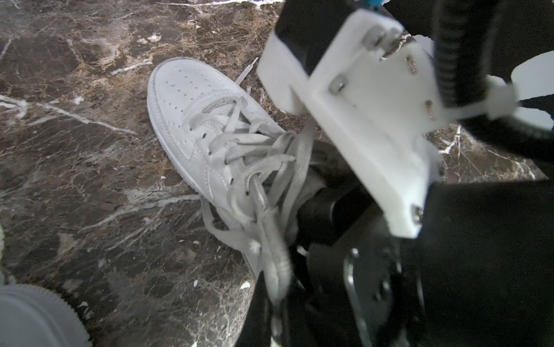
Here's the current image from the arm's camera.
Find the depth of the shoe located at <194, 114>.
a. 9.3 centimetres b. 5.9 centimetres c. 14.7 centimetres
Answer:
c. 14.7 centimetres
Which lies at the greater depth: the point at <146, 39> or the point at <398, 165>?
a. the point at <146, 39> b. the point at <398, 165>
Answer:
a. the point at <146, 39>
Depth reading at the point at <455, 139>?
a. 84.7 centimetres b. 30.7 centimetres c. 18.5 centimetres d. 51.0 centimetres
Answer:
b. 30.7 centimetres
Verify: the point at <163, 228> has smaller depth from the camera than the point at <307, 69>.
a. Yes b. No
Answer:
b. No
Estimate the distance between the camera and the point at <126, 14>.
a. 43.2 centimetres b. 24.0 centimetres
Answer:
b. 24.0 centimetres
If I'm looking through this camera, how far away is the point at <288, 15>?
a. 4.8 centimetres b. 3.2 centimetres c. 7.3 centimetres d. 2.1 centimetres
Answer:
c. 7.3 centimetres
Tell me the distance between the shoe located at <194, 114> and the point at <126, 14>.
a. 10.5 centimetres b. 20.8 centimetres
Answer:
b. 20.8 centimetres
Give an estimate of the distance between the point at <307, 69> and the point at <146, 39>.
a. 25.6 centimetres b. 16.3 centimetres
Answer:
a. 25.6 centimetres
